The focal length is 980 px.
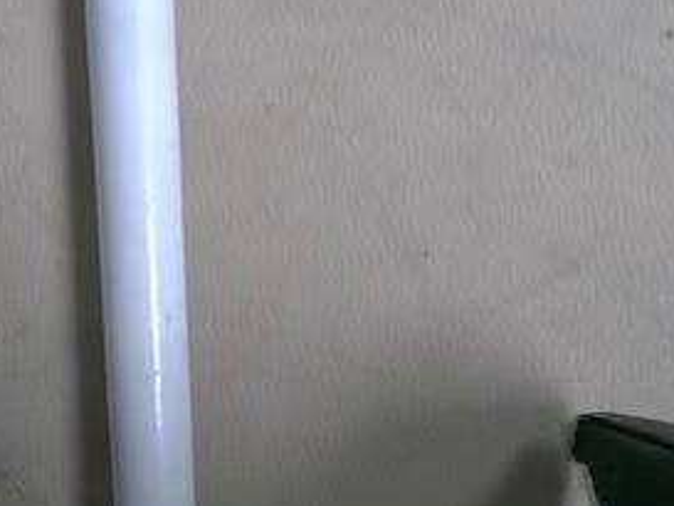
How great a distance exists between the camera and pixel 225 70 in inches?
4.27

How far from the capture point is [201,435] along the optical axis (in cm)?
10.7

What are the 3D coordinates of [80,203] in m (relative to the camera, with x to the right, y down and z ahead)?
(-0.028, -0.005, 0.105)

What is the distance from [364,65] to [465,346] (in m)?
0.033

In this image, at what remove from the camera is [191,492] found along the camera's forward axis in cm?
9.9

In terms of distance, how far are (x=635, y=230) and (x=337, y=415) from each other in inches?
1.56

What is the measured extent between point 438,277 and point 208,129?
0.030m

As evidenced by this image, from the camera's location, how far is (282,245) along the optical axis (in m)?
0.109

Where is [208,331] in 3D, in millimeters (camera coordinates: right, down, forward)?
(-14, 9, 107)

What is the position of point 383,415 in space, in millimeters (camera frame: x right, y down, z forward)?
(5, 18, 111)

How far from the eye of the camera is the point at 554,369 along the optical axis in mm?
115

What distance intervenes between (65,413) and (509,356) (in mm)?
50

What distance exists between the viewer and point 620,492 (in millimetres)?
95

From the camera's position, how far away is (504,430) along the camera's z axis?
114 millimetres

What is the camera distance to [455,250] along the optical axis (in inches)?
4.44

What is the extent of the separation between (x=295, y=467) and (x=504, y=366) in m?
0.026

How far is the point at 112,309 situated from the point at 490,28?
52 mm

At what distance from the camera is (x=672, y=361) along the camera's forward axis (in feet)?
0.383
